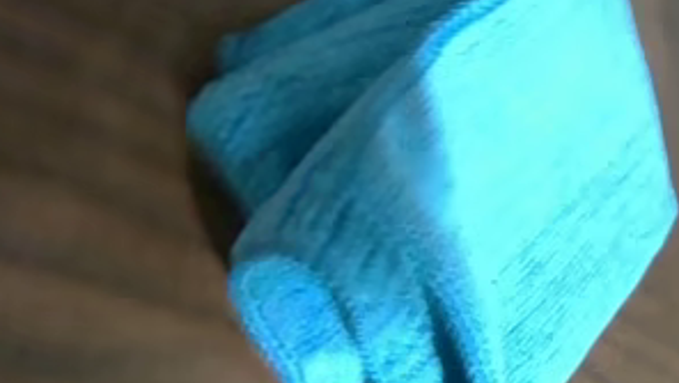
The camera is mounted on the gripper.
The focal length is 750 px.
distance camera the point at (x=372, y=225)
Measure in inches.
~5.9in
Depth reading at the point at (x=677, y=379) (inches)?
~13.1in
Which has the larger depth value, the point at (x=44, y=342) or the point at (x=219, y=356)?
the point at (x=219, y=356)
